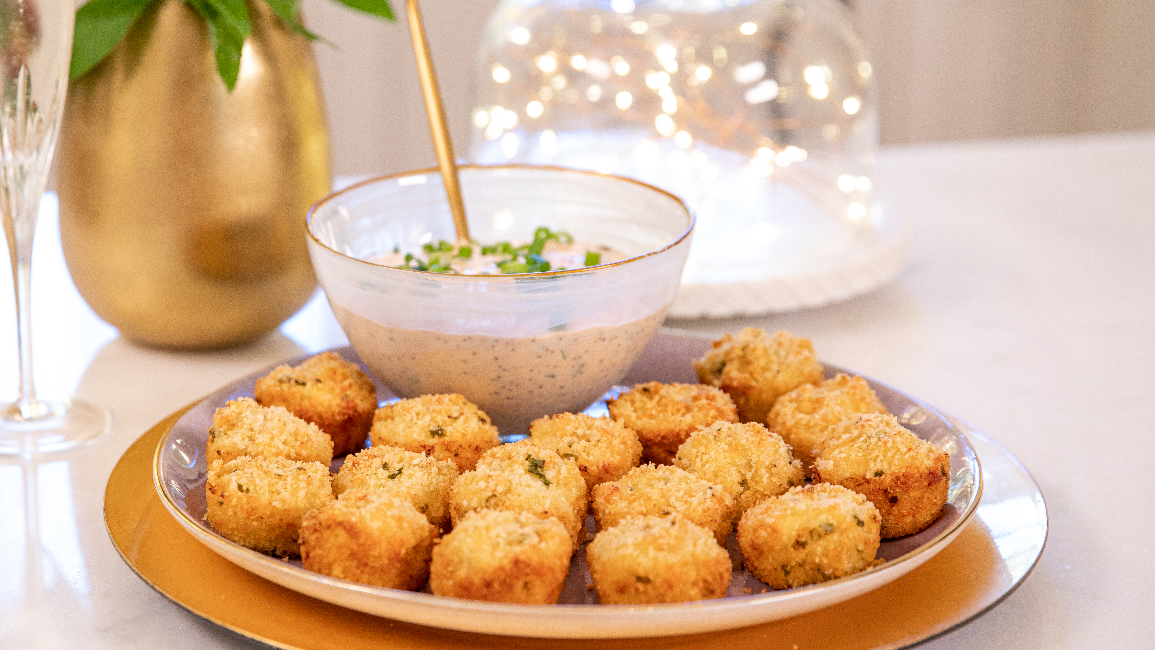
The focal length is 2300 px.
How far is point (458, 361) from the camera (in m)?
0.885
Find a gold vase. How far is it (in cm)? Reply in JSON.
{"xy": [192, 182], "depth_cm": 99.1}
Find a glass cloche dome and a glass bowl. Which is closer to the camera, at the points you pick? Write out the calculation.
Glass cloche dome: at (702, 107), depth ≈ 118.9 cm
Glass bowl: at (501, 311), depth ≈ 87.3 cm
Depths: 87.3 < 118.9
Closer to the camera: glass bowl
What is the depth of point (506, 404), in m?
0.901
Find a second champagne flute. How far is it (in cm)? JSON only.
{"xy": [11, 80], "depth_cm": 90.9}
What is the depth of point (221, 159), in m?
0.991
